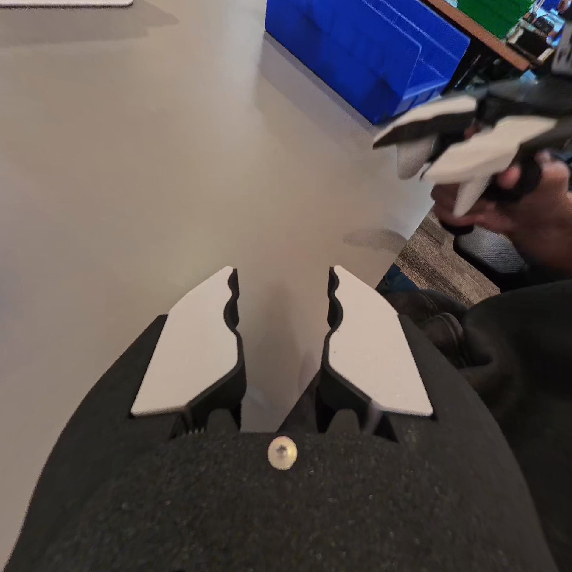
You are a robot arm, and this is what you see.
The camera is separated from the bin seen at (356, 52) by 13.5 inches.
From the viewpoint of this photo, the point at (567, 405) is 7.4 inches away.
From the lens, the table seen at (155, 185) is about 8.5 inches away.
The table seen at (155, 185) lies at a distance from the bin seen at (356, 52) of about 13.9 inches.
